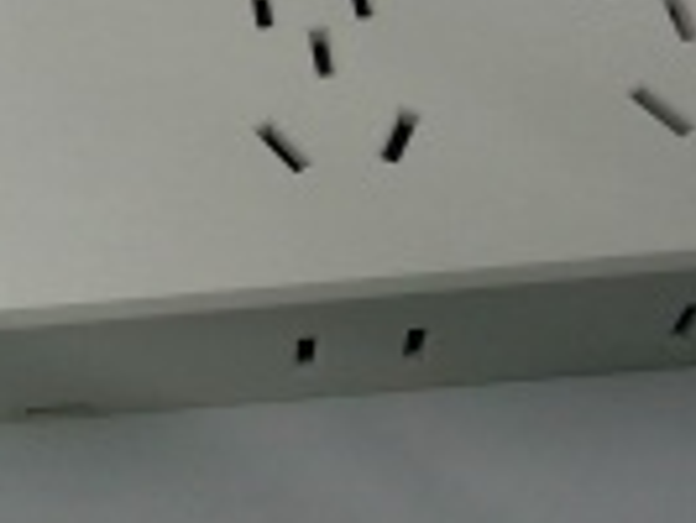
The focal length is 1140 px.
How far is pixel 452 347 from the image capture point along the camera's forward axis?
0.141 metres

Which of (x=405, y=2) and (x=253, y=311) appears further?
(x=405, y=2)

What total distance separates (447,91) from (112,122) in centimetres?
4.1

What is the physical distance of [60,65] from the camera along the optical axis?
141 mm

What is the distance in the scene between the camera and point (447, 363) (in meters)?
0.144

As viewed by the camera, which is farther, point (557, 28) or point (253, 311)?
point (557, 28)

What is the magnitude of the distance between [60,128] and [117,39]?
0.63 inches

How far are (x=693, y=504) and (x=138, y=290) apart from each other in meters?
0.069

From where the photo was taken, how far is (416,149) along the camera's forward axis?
5.43 inches

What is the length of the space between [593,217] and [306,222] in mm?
31

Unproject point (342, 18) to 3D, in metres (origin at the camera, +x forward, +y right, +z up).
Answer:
(0.148, -0.001, 0.031)

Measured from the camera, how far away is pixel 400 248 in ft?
0.428

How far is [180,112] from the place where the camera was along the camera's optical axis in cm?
13.8

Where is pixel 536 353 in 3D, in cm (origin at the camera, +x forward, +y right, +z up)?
(14.5, 2.1, -1.1)

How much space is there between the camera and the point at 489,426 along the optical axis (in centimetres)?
14.7

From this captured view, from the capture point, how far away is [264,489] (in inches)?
5.51

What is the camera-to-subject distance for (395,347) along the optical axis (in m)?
0.139

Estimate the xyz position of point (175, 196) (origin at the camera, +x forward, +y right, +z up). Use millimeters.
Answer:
(132, -20, 8)
